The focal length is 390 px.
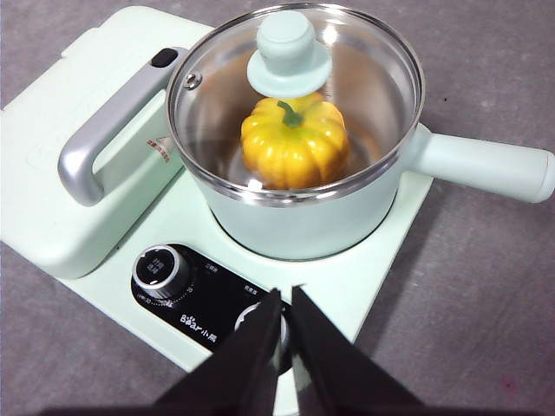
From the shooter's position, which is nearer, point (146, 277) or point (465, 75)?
point (146, 277)

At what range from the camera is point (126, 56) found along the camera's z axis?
1.169ft

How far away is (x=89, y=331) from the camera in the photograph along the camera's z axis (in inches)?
12.86

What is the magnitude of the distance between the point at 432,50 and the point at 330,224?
31.6cm

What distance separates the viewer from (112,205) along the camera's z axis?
0.283 m

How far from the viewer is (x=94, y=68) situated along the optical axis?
0.354 metres

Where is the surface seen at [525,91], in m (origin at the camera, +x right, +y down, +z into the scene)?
(0.247, -0.118, 0.401)

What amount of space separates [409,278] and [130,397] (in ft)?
0.772

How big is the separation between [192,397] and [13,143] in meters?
0.333

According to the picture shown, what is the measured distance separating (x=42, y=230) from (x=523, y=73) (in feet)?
1.543

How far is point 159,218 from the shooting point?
1.008ft

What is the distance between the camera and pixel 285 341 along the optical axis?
242 mm

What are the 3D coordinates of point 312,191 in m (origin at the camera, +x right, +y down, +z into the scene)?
(0.015, -0.008, 0.202)

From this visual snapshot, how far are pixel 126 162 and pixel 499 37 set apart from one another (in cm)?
42.2

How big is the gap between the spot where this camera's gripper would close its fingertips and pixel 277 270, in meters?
0.154

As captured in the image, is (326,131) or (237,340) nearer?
(237,340)

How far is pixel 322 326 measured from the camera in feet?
0.310

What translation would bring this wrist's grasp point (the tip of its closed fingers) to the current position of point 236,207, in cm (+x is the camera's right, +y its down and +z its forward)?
(-2.9, -2.9, 10.1)

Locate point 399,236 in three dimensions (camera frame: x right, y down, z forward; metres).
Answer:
(0.082, 0.021, 0.279)

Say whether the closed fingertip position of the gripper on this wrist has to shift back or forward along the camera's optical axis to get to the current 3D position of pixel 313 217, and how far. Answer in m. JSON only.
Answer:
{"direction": "forward", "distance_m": 0.099}

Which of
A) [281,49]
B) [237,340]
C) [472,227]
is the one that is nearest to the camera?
[237,340]

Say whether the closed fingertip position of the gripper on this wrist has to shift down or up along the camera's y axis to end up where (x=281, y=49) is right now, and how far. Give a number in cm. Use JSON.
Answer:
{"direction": "up", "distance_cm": 11.0}

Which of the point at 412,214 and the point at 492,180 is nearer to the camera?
the point at 492,180

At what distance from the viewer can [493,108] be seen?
0.395 metres

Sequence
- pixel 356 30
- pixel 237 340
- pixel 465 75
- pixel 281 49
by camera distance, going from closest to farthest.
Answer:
pixel 237 340 < pixel 281 49 < pixel 356 30 < pixel 465 75

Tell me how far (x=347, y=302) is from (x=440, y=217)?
5.40 inches

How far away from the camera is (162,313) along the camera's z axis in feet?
0.878
